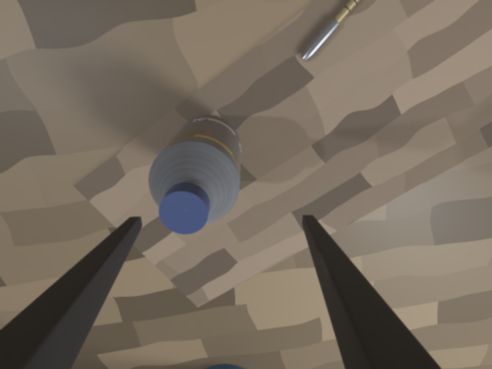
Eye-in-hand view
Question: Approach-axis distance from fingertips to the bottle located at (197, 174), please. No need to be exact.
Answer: Roughly 0.06 meters

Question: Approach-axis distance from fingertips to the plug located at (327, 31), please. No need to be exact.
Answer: Roughly 0.17 meters

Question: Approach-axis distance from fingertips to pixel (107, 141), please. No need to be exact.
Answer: Roughly 0.18 meters

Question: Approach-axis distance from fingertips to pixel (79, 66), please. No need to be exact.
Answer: Roughly 0.18 meters

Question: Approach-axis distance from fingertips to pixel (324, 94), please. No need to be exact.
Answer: Roughly 0.18 meters

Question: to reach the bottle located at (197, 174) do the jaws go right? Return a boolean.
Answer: False

